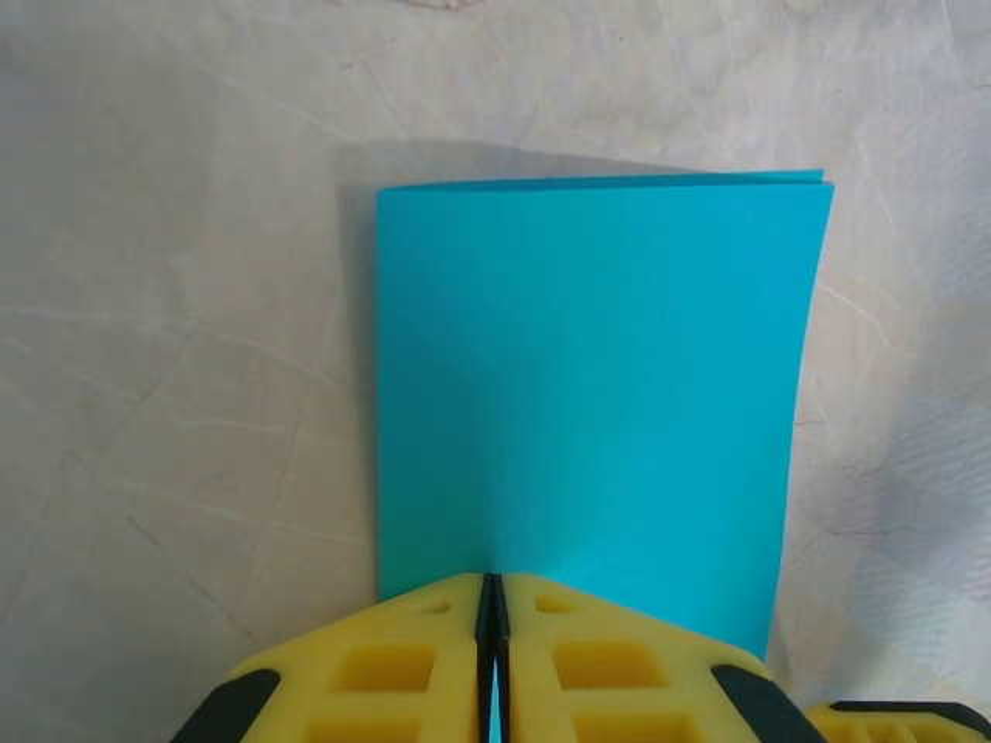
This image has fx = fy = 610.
The gripper needs to line up with the paper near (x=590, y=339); what side-to-side move does that take? Measure in cm. Just the number. Use signs: + is right.
1.4
How much reach is still needed along the approach axis to get level with the paper? Measure in cm. Just the number.
1.4
